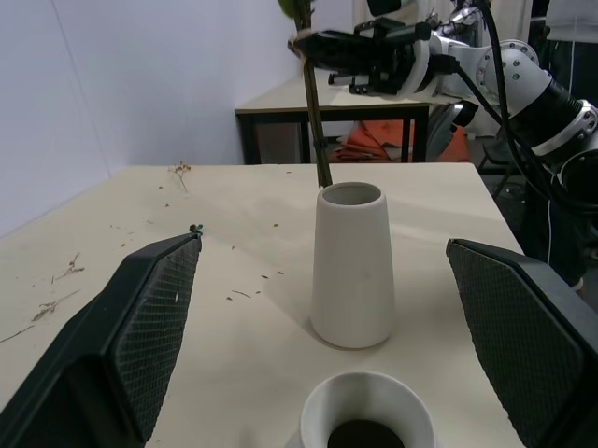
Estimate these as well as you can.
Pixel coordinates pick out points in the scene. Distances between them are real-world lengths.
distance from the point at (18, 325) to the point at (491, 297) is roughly 48cm
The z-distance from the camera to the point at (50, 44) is 63cm.
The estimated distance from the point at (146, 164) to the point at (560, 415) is 91cm.
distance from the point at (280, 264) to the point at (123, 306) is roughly 40cm
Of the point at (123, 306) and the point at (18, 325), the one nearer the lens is the point at (123, 306).
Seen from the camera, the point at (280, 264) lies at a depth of 47cm.
